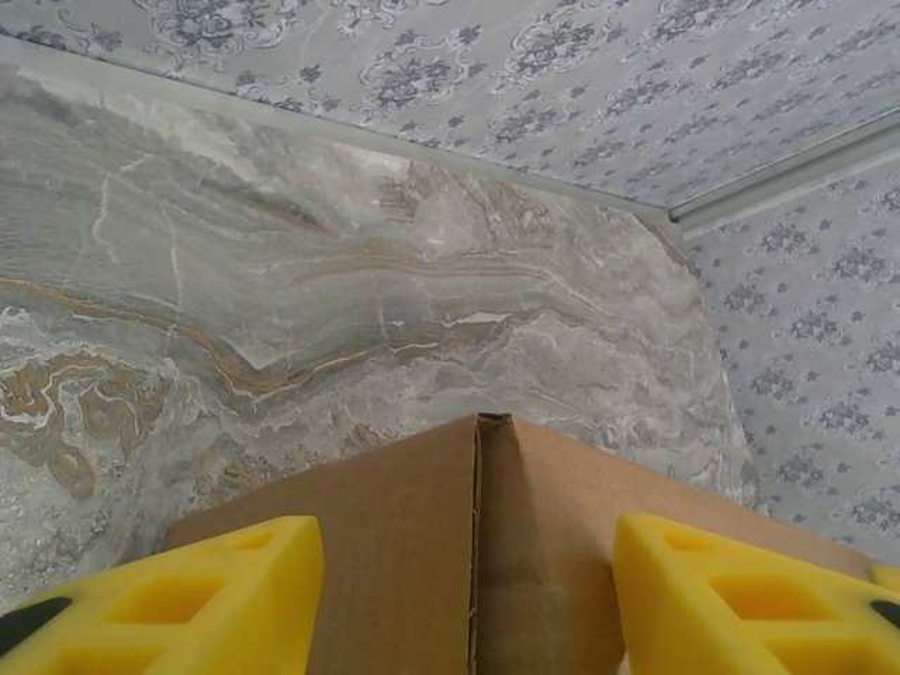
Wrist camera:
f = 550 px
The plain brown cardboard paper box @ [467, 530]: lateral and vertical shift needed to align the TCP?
0.0 cm to the right / 0.4 cm up

